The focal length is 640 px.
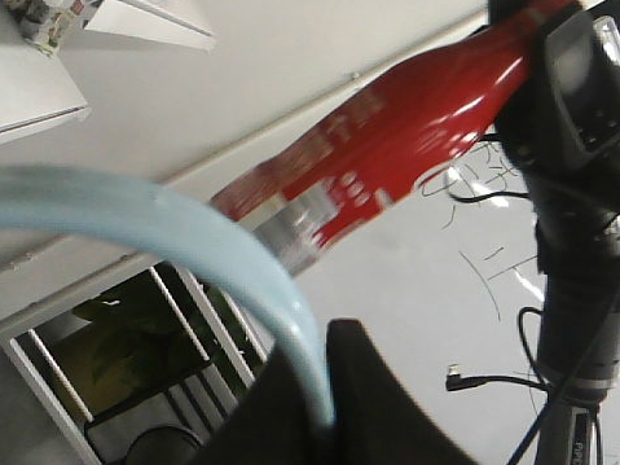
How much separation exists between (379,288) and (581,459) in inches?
28.84

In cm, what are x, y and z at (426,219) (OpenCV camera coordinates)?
(21.6, -2.4, 118.0)

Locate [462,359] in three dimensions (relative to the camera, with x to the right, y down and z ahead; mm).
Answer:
(293, 243, 1239)

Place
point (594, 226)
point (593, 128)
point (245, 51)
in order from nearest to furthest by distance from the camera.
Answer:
point (593, 128) < point (594, 226) < point (245, 51)

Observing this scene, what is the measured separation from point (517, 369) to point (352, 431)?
1245 millimetres

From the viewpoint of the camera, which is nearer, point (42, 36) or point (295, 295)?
point (295, 295)

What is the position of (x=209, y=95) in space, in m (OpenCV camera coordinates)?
(-0.226, -0.308, 1.427)

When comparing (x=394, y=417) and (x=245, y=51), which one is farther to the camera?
(x=245, y=51)

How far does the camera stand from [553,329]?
1.500 ft

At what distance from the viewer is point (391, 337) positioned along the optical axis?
4.038 feet

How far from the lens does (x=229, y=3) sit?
4.507 ft

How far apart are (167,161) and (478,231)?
0.72 meters

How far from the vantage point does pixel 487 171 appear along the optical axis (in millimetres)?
1160

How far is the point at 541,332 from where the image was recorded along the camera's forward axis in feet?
1.53

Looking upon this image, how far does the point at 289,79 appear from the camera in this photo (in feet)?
4.68

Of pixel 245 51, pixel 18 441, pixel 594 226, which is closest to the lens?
pixel 594 226

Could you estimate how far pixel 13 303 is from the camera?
61.64 inches

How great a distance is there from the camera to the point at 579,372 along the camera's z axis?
459 mm

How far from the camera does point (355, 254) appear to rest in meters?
1.20

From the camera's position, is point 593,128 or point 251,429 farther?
point 593,128

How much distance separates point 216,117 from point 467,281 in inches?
26.11

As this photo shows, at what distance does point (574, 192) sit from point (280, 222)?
169 millimetres

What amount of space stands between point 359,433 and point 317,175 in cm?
19.6
